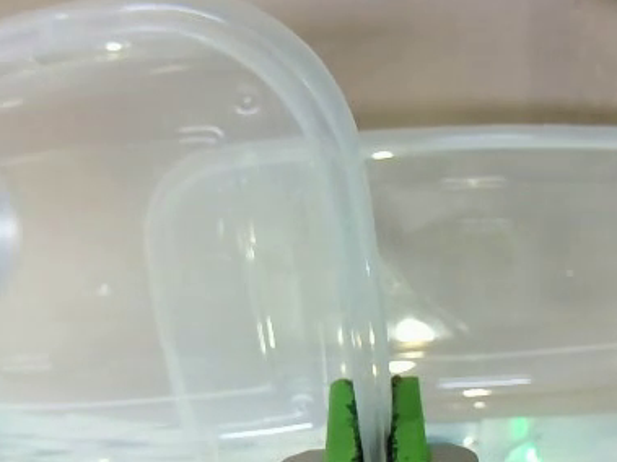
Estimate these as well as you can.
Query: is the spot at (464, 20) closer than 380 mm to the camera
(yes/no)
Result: yes
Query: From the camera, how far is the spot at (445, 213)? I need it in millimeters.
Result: It's 331 mm away.
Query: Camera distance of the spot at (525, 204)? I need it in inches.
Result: It's about 13 in away.
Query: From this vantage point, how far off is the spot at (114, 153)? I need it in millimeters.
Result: Estimated at 325 mm.
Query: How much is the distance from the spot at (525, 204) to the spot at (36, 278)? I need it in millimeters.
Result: Approximately 305 mm.
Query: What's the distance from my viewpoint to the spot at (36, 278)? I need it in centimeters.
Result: About 35 cm.
